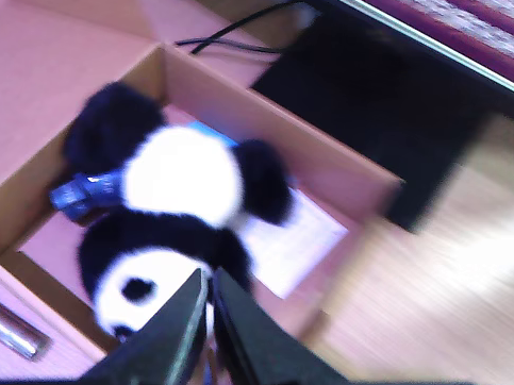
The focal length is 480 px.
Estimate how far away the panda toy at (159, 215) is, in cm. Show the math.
Real size ≈ 13.9 cm
Opposite edges: (111, 334), (195, 129)
Size in the image = √((195 − 111)² + (334 − 129)²) = 222 px
Distance = focal length × real size ÷ size in the image = 480 × 13.9 ÷ 222 = 30.1 cm
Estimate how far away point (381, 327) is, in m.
0.343
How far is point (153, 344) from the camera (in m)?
0.089
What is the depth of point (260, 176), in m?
0.352
